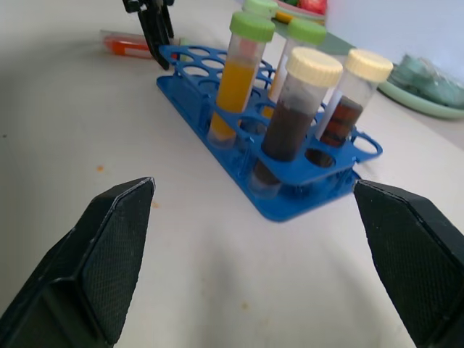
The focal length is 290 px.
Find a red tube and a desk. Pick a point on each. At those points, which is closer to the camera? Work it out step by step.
Red tube: pixel (127, 46), depth ≈ 38.0 cm
Desk: pixel (203, 290), depth ≈ 17.3 cm
Compare the depths: 17.3 < 38.0
Closer: desk
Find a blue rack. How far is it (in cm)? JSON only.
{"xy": [290, 196], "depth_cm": 25.2}
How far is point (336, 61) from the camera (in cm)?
18.7
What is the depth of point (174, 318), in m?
0.157
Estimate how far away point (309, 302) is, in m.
0.182
